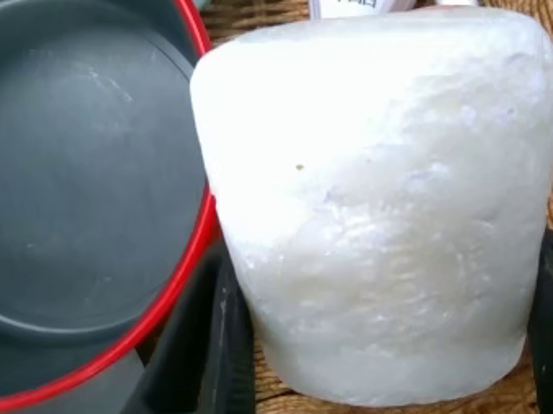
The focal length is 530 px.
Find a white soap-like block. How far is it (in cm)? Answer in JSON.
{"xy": [377, 118], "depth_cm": 8.2}
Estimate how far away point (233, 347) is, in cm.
9.6
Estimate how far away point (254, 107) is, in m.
0.084
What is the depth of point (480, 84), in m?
0.081
